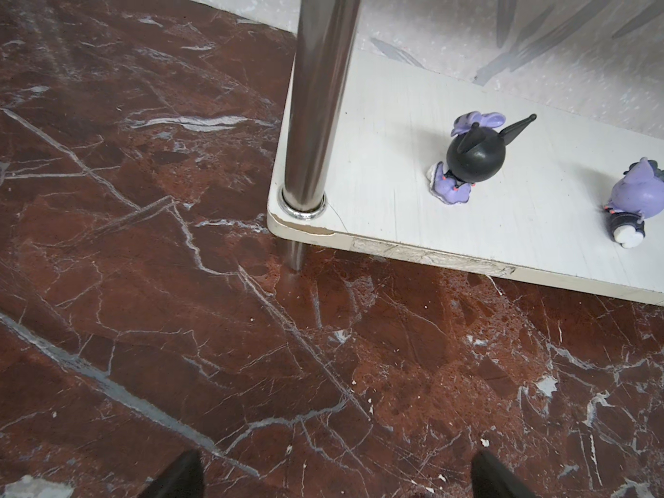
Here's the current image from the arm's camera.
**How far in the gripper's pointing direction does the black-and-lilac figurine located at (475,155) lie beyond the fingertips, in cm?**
It's 14.9 cm.

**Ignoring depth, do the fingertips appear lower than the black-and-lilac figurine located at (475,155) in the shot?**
Yes.

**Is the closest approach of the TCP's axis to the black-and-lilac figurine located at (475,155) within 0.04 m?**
No.

